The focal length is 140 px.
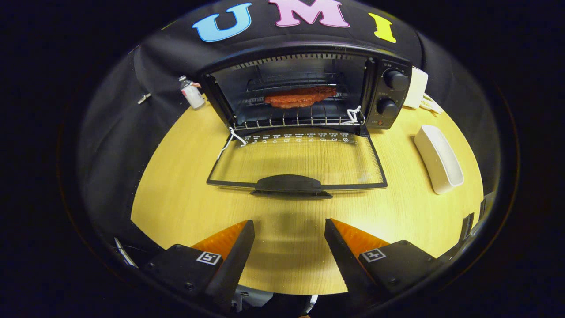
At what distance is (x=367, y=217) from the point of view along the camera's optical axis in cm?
16.9

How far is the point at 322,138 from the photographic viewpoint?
258mm

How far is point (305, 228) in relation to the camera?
7.20 inches

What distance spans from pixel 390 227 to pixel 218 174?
0.31 m

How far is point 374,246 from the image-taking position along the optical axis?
76 mm

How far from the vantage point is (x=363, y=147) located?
8.87 inches

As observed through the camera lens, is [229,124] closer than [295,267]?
No

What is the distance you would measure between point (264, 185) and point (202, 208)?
14.4 cm

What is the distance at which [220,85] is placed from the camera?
0.630ft

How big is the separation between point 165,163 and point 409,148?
63.4 centimetres

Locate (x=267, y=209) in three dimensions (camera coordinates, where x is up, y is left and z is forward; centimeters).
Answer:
(-7.7, 3.0, 21.0)

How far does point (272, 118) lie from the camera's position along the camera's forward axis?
10.46 inches

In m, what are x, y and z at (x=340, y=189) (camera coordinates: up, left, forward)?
(-0.037, -0.070, 0.177)

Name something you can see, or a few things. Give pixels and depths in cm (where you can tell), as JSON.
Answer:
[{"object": "door handle", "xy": [289, 183], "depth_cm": 19.6}, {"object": "wire rack", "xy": [300, 118]}, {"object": "food", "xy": [300, 97]}, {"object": "glass door", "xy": [295, 161]}, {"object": "white tray", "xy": [439, 165]}, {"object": "small bottle", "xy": [190, 92], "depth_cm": 37.7}]

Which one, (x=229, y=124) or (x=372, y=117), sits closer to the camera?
(x=372, y=117)

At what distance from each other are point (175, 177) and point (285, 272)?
0.34m

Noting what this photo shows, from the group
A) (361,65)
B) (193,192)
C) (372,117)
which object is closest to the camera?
(361,65)

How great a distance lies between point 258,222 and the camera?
19.9 centimetres
